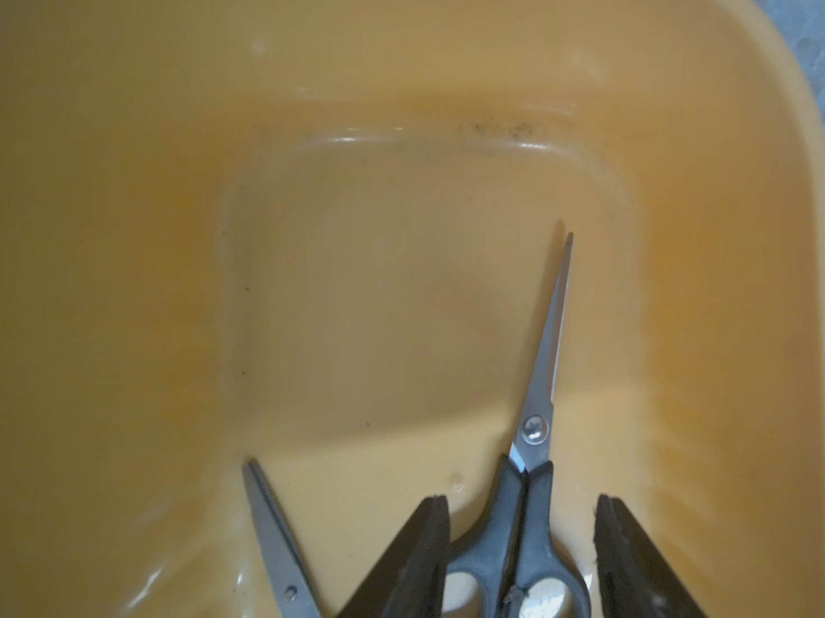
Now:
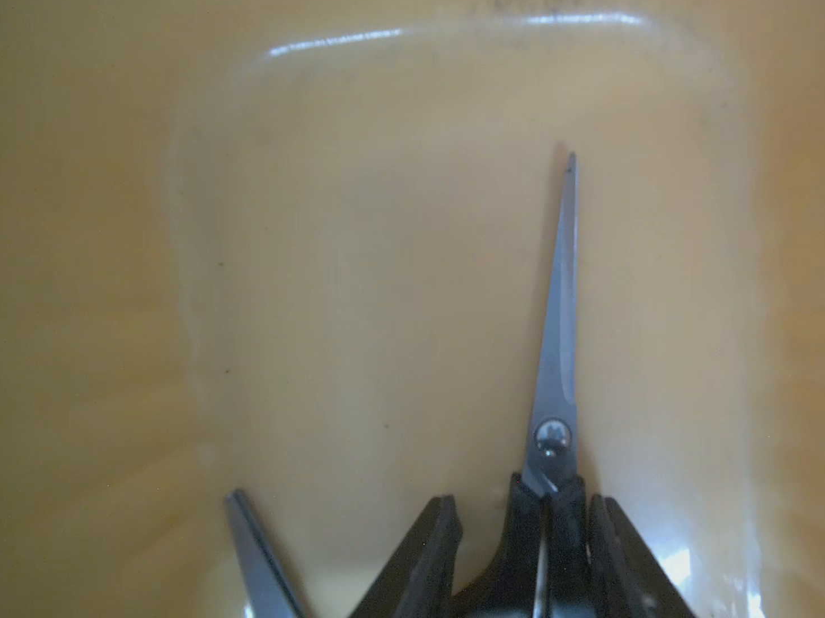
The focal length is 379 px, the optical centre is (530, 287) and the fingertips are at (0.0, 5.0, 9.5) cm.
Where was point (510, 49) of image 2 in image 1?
[484, 157]
